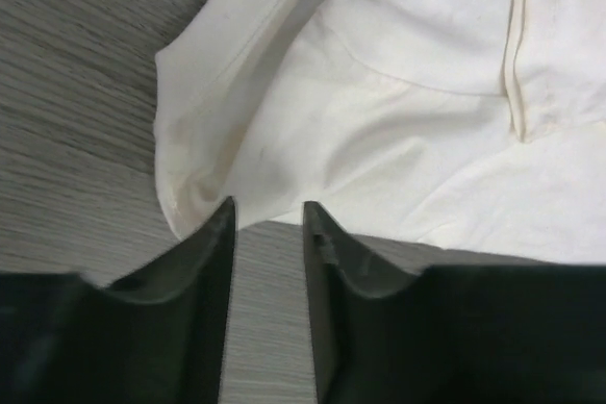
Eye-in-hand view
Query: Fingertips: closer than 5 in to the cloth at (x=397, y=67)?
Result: Yep.
